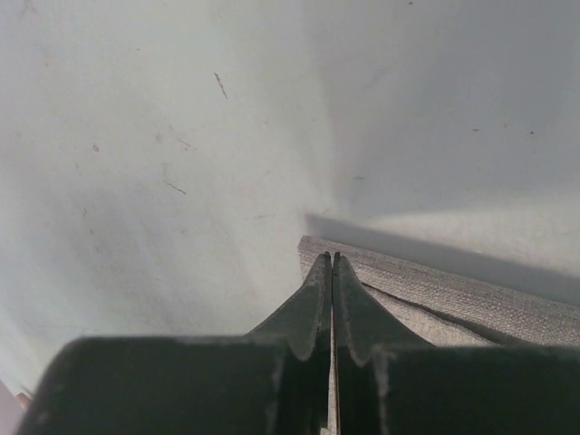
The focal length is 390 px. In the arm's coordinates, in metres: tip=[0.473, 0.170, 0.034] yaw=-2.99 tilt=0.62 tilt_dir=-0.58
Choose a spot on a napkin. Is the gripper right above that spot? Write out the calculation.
Napkin: pixel (511, 308)
Spot straight below the gripper: (353, 239)
Offset right in the image ≈ 0.065 m
Offset up in the image ≈ -0.007 m
Image right, in the arm's axes = (cos(yaw), sin(yaw)) = (cos(-2.99), sin(-2.99)) = (-0.989, -0.151)
Image up, in the arm's axes = (-sin(yaw), cos(yaw)) = (0.151, -0.989)
Move = offset right * image right + offset up * image up = 0.065 * (-0.989, -0.151) + (-0.007) * (0.151, -0.989) = (-0.065, -0.003) m
New position = tip + move = (0.473, 0.170) + (-0.065, -0.003) = (0.408, 0.167) m
Length of the move = sqrt((-0.065)^2 + (-0.003)^2) = 0.065 m
Lined up (within 0.02 m)? 0.065 >= 0.02, so no
